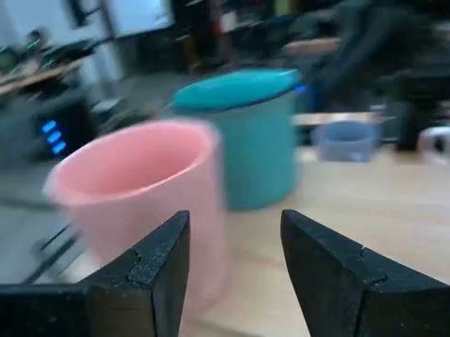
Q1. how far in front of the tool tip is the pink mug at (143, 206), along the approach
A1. 0.03 metres.

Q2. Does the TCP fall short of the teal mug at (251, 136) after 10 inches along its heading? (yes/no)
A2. No.

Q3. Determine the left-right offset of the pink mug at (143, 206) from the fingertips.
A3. Left by 0.04 metres.

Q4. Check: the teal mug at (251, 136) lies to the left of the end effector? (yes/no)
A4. No.

